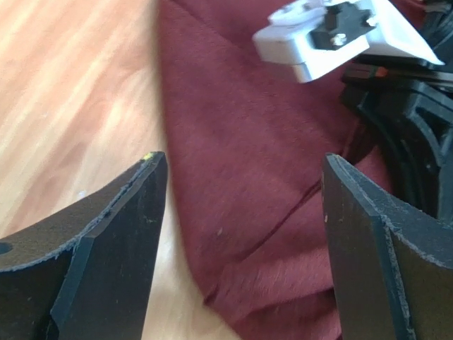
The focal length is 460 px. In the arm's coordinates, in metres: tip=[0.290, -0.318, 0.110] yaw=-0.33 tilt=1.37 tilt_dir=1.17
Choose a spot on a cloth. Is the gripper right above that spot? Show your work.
Cloth: at (253, 124)
Spot straight below the gripper: (176, 233)
Error right in the image ≈ 0.041 m
Error up in the image ≈ 0.068 m
Image right, in the arm's axes = (cos(yaw), sin(yaw)) = (cos(-0.33), sin(-0.33)) = (0.946, -0.324)
Image up, in the arm's axes = (-sin(yaw), cos(yaw)) = (0.324, 0.946)
Move = error right × image right + error up × image up = 0.041 × (0.946, -0.324) + 0.068 × (0.324, 0.946) = (0.061, 0.051) m
New position = tip + move = (0.290, -0.318) + (0.061, 0.051) = (0.351, -0.267) m
Length of the move = √(0.061² + 0.051²) = 0.080 m
Lined up (within 0.02 m)? 0.080 ≥ 0.02, so no
